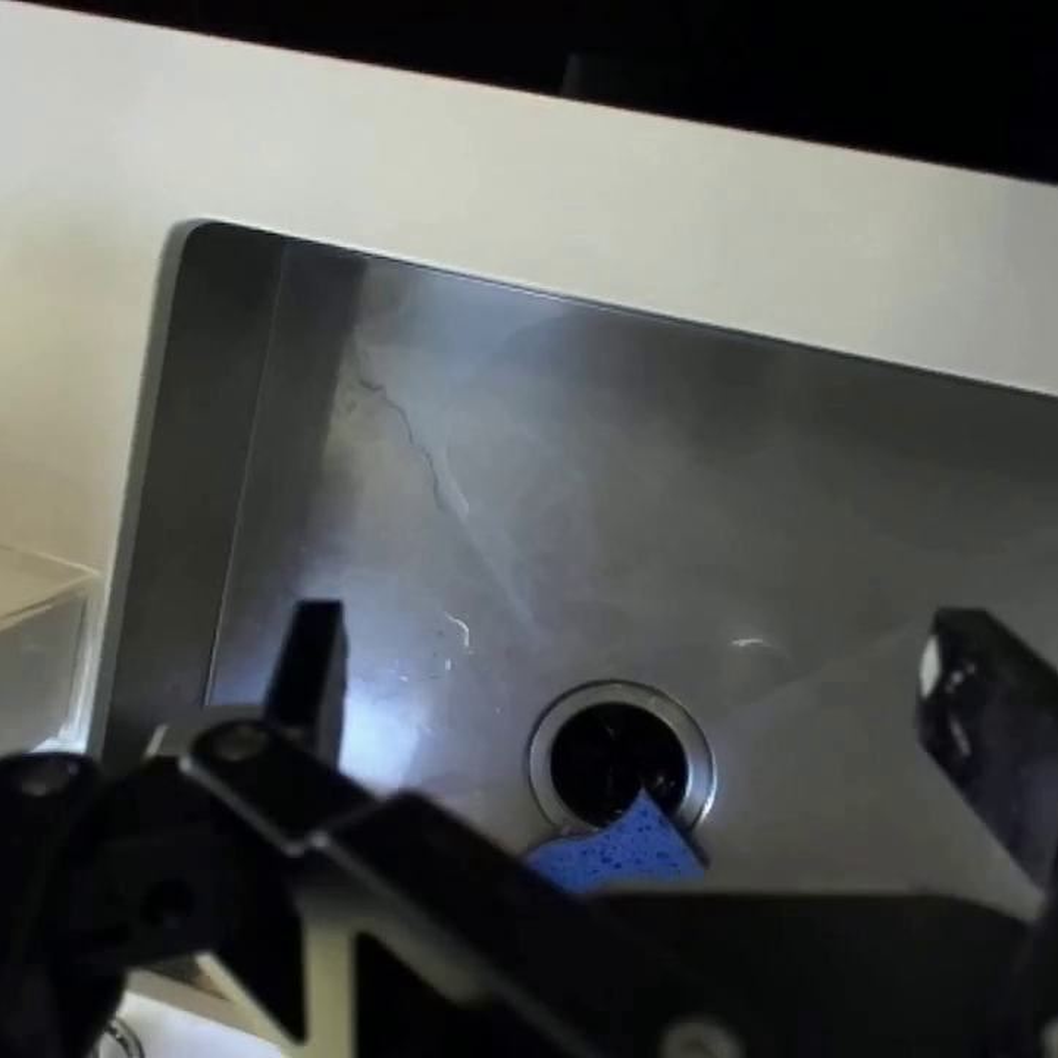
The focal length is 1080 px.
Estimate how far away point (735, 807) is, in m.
0.681
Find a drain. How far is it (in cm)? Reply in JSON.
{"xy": [620, 744], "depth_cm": 69.6}
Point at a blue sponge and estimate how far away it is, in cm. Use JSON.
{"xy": [634, 850], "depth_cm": 69.0}
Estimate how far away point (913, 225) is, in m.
0.478
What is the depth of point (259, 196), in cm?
52.5
